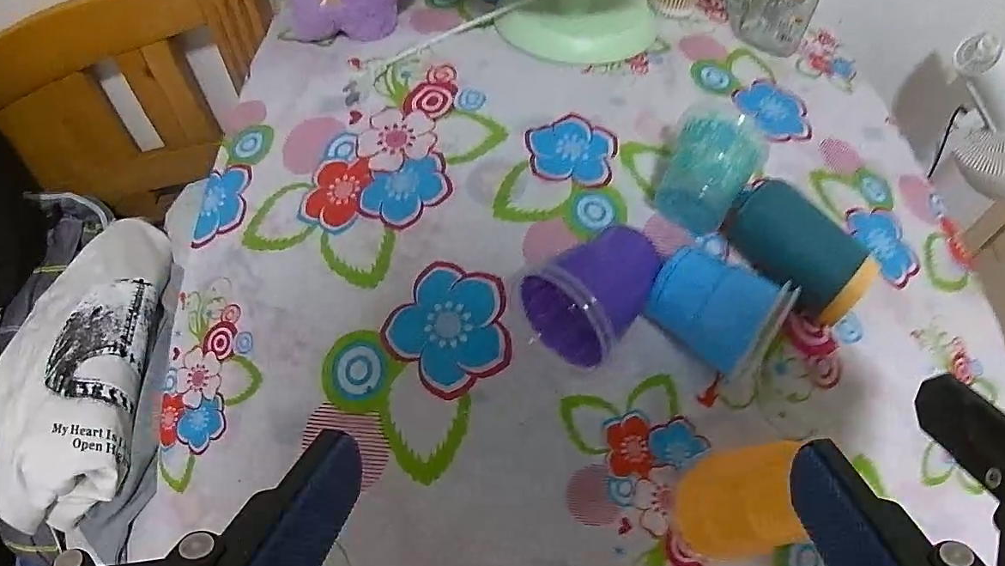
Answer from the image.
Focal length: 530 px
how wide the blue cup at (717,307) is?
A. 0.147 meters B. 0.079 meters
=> B.
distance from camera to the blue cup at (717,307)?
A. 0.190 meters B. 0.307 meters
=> B.
